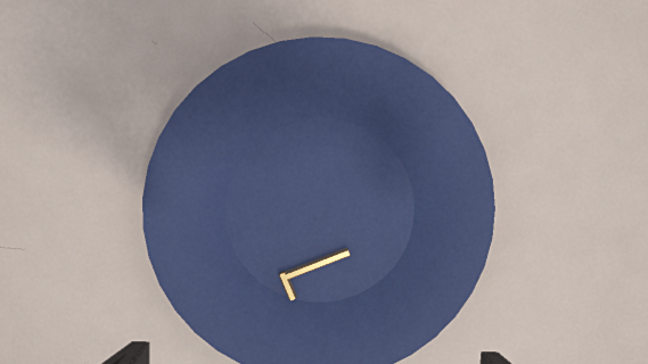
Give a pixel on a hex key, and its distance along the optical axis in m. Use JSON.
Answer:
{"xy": [309, 267], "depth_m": 0.252}

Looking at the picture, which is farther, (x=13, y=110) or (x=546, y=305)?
(x=546, y=305)

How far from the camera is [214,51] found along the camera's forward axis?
243 mm

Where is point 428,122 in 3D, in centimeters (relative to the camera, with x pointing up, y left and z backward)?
(2.5, -4.4, -23.9)

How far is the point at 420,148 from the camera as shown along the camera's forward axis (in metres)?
0.243

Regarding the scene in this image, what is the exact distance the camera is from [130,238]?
0.836ft

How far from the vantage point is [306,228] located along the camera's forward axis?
0.253 meters

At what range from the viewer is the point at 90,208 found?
252 mm

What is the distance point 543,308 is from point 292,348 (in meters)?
0.118

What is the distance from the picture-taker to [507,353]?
27.0cm

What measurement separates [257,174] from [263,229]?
24 mm

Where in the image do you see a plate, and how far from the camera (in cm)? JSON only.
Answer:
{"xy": [311, 192], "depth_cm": 25.0}

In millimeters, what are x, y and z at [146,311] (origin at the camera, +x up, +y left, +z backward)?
(-58, 80, -261)

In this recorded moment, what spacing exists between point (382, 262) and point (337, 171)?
4.6 cm

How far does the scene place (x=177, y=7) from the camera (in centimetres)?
23.9

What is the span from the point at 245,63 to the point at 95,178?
0.084m

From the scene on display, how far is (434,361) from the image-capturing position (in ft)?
0.885
